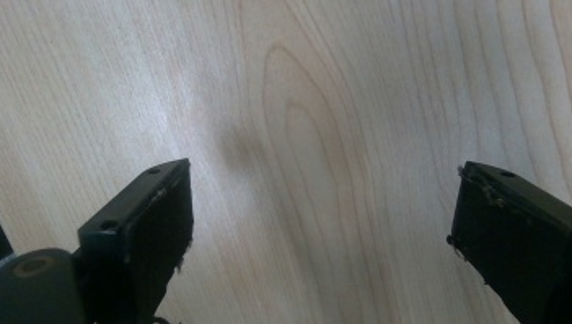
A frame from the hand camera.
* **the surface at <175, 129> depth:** 13 centimetres
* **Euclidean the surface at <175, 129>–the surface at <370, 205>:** 8 centimetres
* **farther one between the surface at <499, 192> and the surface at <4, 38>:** the surface at <4, 38>
